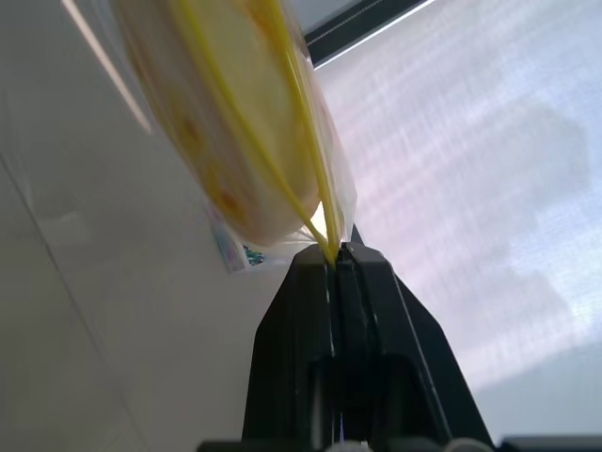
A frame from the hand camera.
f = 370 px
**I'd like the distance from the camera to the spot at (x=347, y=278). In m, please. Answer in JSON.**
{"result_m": 0.075}

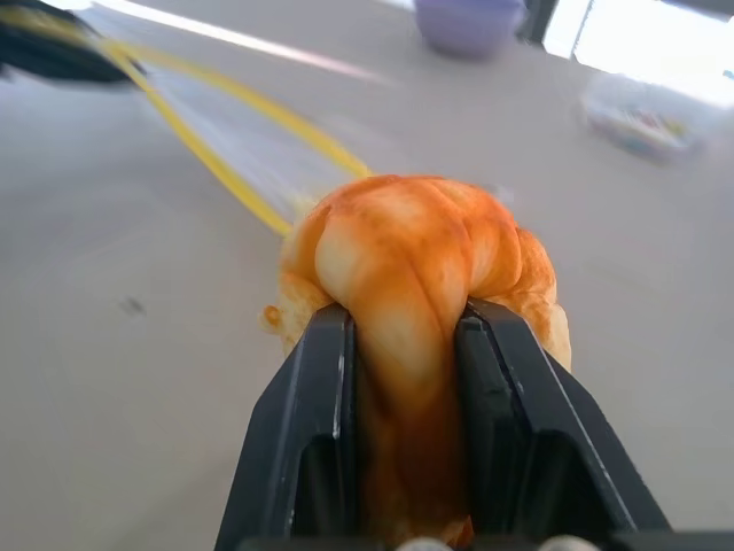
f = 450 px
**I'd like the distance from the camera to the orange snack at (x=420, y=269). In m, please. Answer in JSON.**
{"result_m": 0.072}

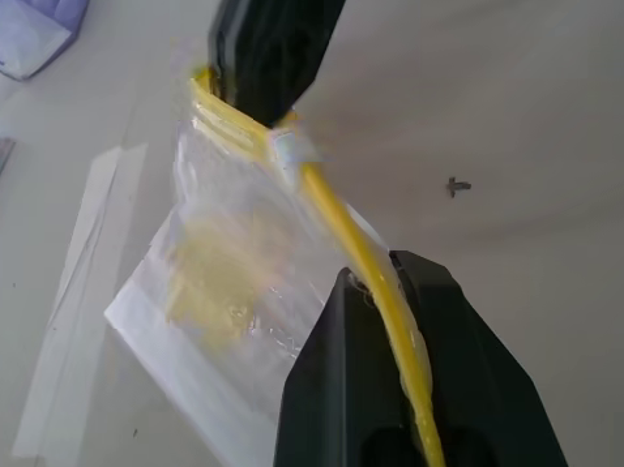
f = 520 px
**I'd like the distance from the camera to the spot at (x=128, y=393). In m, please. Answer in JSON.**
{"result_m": 0.223}

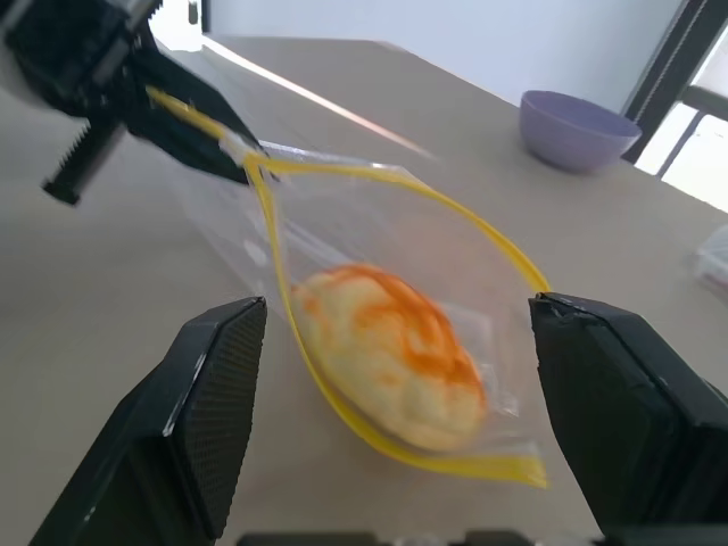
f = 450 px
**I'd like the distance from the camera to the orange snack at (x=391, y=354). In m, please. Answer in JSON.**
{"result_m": 0.174}

